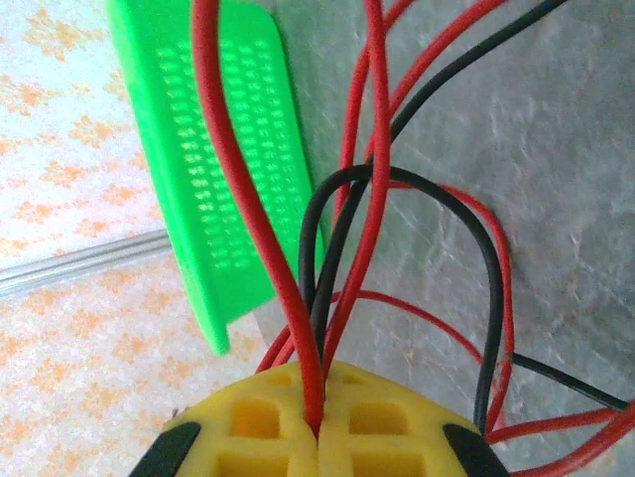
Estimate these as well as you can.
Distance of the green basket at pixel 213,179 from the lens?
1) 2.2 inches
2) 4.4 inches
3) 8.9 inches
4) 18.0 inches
3)

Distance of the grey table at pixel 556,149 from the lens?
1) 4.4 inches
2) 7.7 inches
1)

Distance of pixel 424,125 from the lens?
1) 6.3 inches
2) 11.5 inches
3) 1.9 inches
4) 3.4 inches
1)

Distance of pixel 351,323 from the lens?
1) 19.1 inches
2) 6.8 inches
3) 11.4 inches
3)

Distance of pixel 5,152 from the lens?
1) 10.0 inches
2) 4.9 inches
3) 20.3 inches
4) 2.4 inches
3)

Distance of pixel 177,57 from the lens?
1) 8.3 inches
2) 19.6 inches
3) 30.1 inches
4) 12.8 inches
1)

